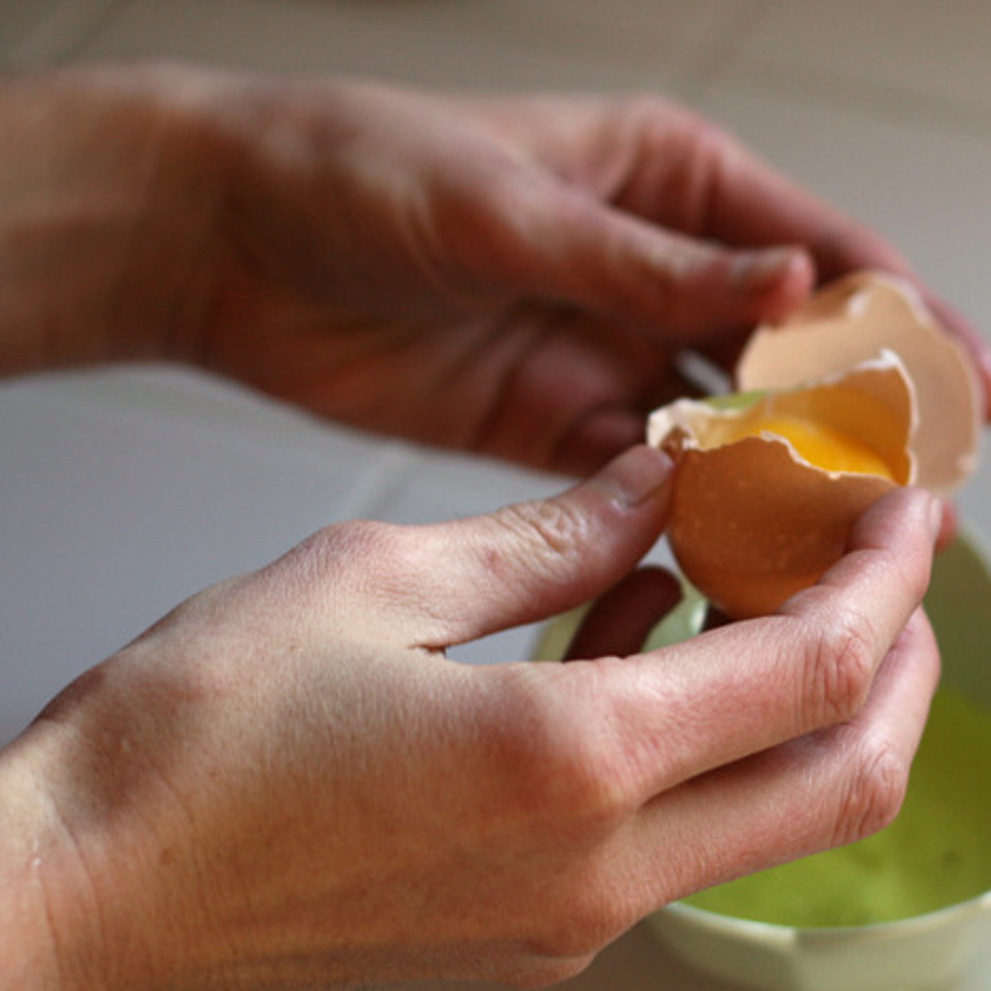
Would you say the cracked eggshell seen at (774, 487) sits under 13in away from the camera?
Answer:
No.
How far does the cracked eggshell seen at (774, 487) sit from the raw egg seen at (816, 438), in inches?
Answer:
1.0in.
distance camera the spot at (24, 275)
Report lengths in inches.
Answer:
23.4in.
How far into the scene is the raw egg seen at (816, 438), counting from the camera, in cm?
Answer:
46.2cm.
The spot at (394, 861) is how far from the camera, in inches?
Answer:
15.8in.
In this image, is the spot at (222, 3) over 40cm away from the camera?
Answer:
Yes.
